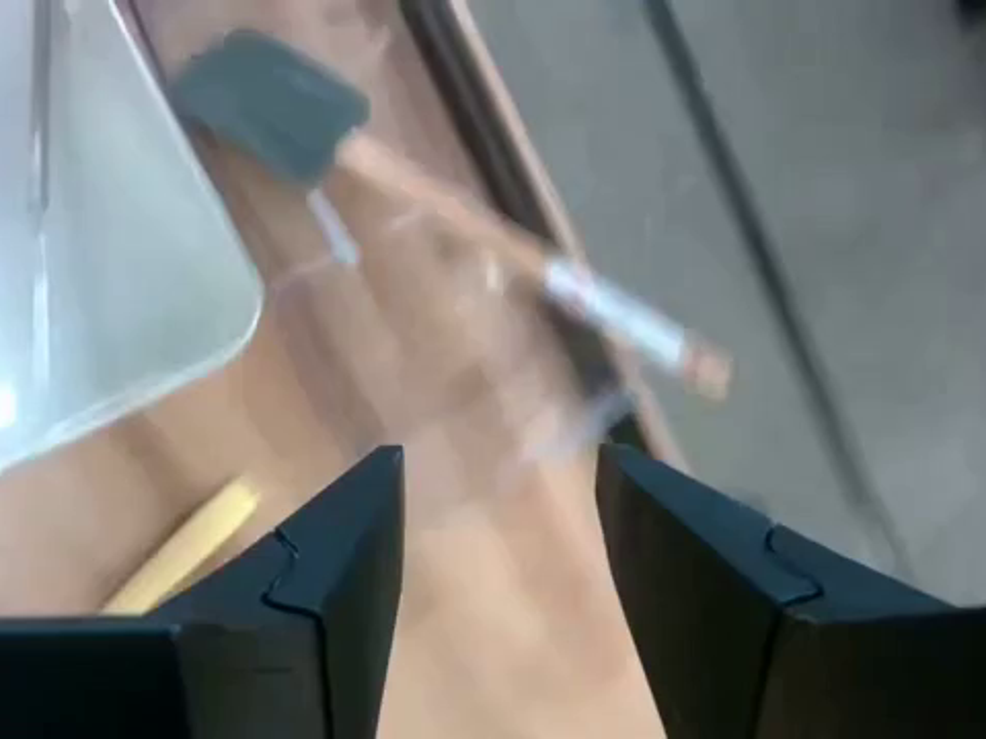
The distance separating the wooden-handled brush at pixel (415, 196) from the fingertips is 23.6cm.
